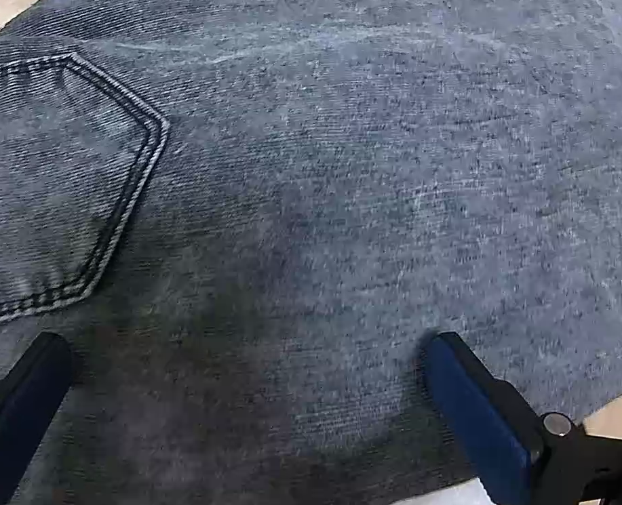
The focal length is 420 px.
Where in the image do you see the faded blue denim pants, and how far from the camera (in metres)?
(348, 192), 0.122 metres

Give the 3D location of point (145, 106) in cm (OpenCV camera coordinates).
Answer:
(-5.5, -5.0, 12.7)

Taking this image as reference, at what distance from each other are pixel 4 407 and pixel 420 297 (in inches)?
4.21

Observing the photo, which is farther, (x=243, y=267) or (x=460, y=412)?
(x=243, y=267)

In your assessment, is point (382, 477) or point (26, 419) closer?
point (26, 419)

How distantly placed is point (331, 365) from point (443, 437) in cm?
3.9

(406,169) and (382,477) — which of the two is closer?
(382,477)

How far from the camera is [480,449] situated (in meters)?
0.080

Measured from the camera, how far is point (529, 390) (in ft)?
0.353

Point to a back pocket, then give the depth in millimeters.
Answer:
(4, 205), 108 millimeters

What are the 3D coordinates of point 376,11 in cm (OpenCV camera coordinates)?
(2.9, -9.4, 14.5)

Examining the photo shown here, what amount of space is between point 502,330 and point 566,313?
0.025 metres

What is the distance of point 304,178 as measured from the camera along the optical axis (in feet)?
0.401

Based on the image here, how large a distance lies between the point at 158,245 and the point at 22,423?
0.063 meters

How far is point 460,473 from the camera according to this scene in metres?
0.102

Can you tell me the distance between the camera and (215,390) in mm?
103

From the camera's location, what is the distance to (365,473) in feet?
0.326

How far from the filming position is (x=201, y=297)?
11.1 centimetres

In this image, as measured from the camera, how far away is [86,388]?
0.327ft
